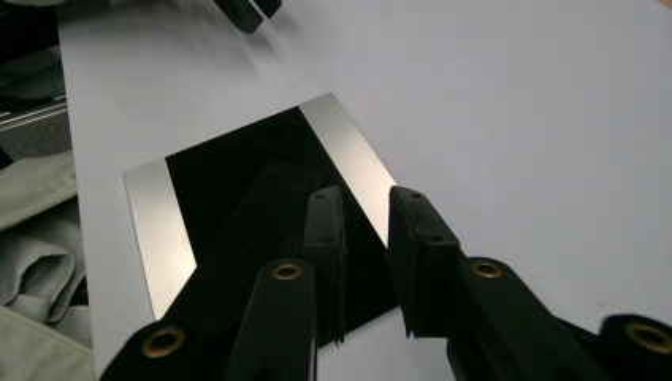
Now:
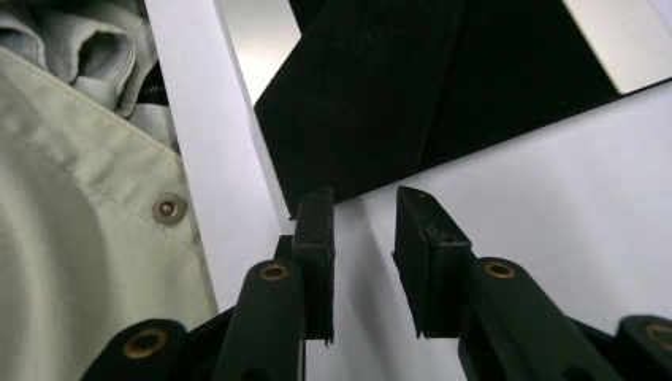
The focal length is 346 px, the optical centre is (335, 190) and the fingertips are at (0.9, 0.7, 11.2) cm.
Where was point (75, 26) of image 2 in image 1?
[23, 250]
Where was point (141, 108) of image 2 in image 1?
[72, 310]
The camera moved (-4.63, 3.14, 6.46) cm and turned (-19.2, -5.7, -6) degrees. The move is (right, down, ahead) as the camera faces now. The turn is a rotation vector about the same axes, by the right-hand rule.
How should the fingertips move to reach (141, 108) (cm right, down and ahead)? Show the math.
Match in image 1: (72, 310)
Lens distortion: small
Without the rotation = (72, 310) rotated by (19.2, 5.7, 6) degrees = (128, 163)
Shift in y = 163 - 108 = 55 px
Pixels from centre = 163 - 190 = -27 px
Depth = (focal length · move down - pixels from centre · move ahead) / shift = (346 · 3.14 - (-27) · 6.46) / 55 = (1086.44 - (-174.42)) / 55 = 1260.86 / 55 = 22.9 cm
Right of the camera ≈ -13.0 cm
Down from the camera ≈ -5.5 cm
From the fingertips = (right, down, depth) - fingertips = (-13.0, -5.5, 22.9) - (0.9, 0.7, 11.2) = (-13.9, -6.2, 11.7) cm
Between the fingers? no
